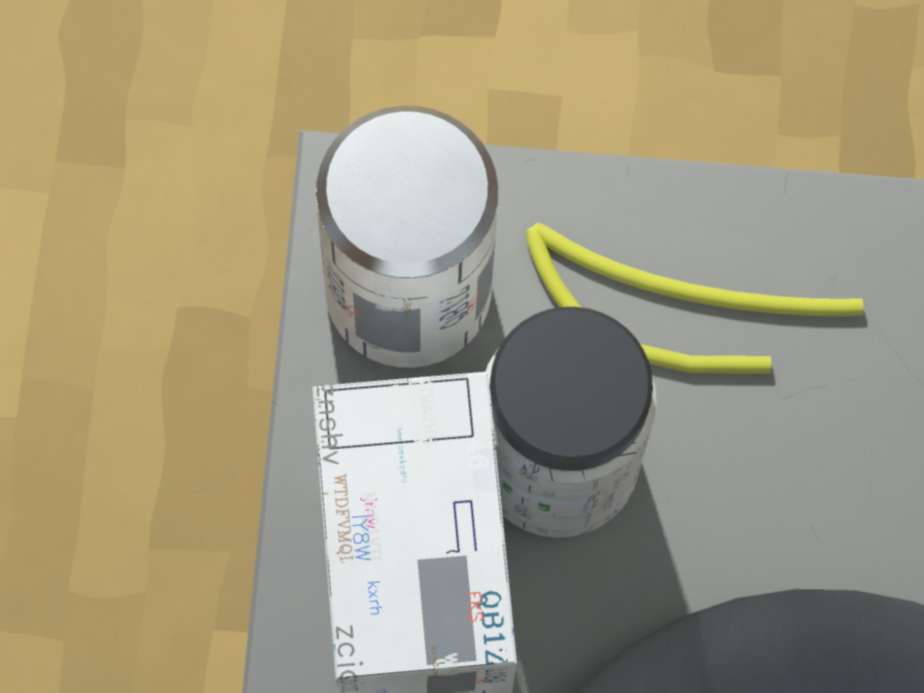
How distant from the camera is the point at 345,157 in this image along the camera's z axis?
1055mm

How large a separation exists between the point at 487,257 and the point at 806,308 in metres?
0.151

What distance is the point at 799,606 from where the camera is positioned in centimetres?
111.6

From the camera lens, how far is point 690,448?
45.31 inches

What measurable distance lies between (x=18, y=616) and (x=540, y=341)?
3.161 feet

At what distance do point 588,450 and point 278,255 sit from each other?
39.27 inches

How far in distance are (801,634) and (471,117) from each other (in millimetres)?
976

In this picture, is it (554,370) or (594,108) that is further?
(594,108)

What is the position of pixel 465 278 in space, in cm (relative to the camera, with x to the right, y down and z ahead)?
(0.1, -2.5, 107.1)

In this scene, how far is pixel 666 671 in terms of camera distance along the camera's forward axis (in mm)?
1110

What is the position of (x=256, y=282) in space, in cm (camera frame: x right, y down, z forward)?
(-14.1, -4.4, 200.7)

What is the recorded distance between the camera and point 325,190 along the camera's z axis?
1051mm

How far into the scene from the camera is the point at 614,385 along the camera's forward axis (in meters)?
1.042

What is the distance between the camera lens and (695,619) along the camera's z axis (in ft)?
3.651

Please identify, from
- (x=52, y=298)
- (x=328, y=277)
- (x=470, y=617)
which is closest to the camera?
(x=470, y=617)

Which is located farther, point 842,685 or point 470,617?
point 842,685

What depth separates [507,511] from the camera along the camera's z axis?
1.124 metres
